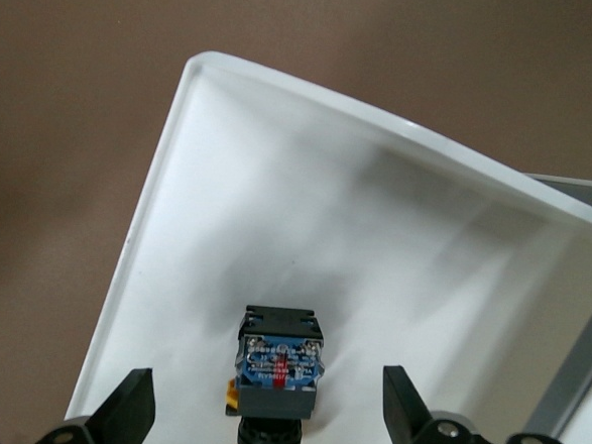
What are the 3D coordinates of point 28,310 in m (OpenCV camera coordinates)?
(-0.269, 0.089, 0.385)

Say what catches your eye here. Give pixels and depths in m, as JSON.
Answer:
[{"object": "white drawer floor", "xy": [372, 220], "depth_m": 0.180}, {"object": "button", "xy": [279, 375], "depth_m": 0.158}]

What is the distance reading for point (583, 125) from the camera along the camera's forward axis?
399 millimetres

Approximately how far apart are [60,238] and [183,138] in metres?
0.283

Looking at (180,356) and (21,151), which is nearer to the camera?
(180,356)

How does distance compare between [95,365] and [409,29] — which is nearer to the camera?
[95,365]

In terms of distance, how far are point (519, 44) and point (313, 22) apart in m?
0.200

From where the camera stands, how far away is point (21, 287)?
380 millimetres

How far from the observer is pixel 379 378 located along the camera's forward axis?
196 mm

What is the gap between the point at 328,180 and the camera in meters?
0.174

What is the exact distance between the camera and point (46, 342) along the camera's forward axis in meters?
0.393

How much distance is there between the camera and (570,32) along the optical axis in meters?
0.377

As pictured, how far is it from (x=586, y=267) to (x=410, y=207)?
68 mm

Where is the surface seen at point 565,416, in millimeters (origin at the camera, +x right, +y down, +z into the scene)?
(87, 63, 124)

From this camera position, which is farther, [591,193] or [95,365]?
[95,365]

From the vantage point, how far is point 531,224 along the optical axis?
0.524 feet

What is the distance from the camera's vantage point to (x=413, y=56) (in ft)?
1.209

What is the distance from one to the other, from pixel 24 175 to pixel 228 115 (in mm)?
298
